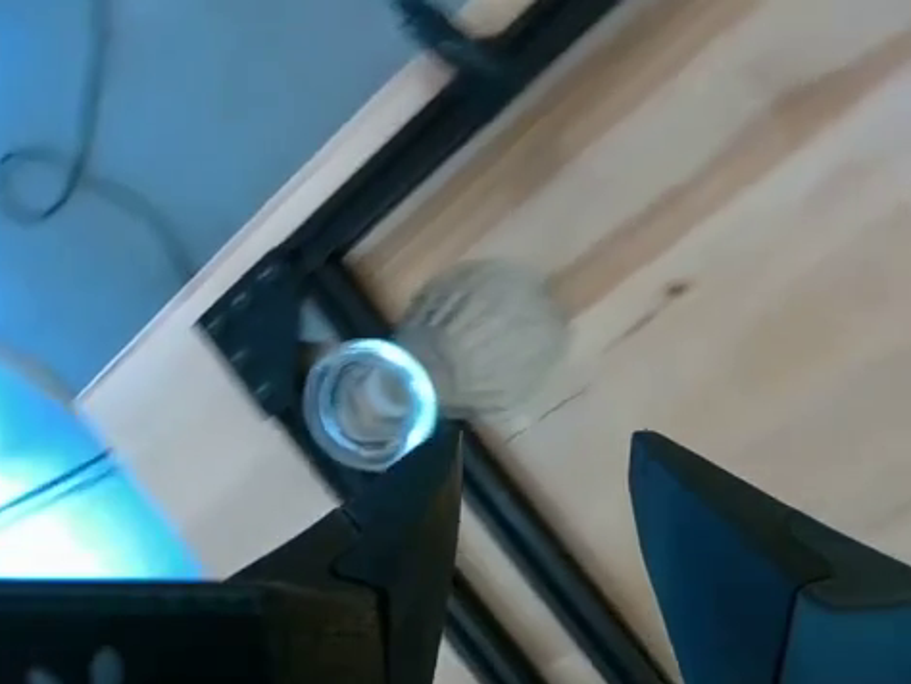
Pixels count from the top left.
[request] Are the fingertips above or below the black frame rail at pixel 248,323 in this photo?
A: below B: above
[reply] A
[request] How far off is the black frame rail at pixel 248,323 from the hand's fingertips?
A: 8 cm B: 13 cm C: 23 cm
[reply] C
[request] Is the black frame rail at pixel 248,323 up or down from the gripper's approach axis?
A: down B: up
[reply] A
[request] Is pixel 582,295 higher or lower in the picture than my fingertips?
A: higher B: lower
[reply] A
